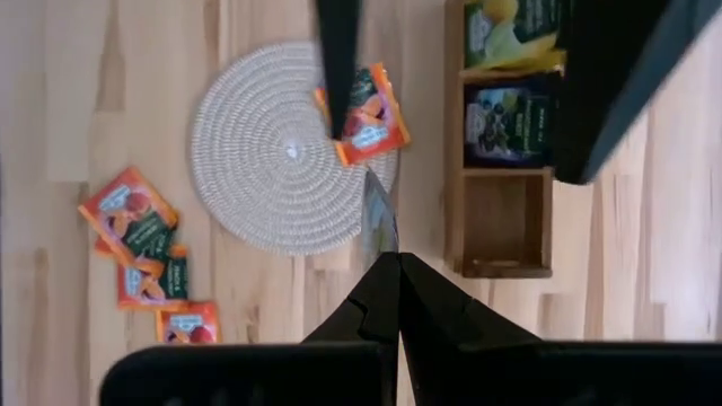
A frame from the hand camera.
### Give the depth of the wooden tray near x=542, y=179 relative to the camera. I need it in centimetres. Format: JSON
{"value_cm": 29.4}

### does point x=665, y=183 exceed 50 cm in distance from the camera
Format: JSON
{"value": false}

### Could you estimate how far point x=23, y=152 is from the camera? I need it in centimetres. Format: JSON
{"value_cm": 36.4}

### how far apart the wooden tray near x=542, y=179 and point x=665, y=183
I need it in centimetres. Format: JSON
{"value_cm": 13.5}

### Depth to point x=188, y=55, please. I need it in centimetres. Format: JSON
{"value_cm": 35.0}

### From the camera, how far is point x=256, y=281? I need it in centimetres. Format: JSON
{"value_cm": 35.6}

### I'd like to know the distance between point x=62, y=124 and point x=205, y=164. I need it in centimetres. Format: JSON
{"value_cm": 15.5}

